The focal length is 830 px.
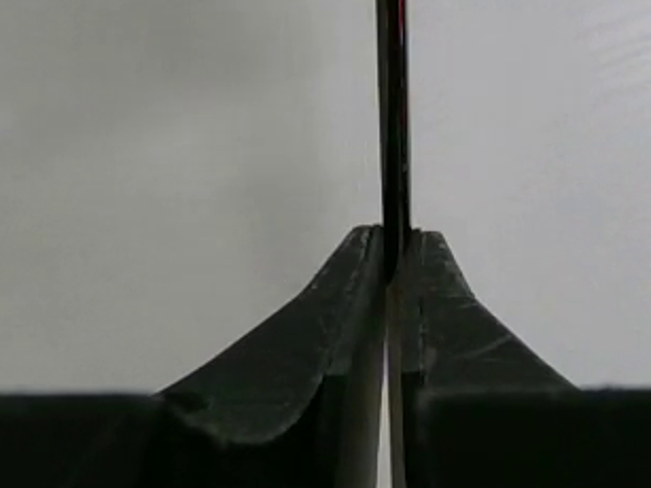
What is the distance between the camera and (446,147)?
7.73 inches

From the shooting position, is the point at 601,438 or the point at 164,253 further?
the point at 164,253

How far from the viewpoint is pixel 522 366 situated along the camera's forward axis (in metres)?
0.085

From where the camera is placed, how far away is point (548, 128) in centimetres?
19.1

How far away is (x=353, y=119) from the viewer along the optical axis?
19.4cm

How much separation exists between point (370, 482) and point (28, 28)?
132 mm

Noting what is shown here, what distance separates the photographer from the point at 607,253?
0.691 feet

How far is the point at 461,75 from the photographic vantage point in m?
0.186

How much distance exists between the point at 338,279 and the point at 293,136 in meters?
0.087

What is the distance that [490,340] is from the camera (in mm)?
92

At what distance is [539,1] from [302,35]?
0.174 feet

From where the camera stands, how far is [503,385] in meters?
0.079

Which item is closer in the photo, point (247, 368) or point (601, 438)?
point (601, 438)

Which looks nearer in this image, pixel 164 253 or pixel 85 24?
pixel 85 24

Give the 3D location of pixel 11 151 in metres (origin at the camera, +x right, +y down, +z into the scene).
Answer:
(-0.074, -0.023, 0.206)

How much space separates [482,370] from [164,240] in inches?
5.75

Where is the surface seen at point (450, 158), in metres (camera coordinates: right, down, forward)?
(0.030, -0.021, 0.198)

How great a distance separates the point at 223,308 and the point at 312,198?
4.3 cm

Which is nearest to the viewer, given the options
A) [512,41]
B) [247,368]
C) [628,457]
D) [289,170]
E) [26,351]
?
[628,457]

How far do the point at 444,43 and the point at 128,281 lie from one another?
4.10 inches

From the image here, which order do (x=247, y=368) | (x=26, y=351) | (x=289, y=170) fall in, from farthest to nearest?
(x=26, y=351) > (x=289, y=170) > (x=247, y=368)

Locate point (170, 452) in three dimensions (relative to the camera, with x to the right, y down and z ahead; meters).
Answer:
(-0.007, 0.010, 0.043)

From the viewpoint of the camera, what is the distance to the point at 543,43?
0.589 feet
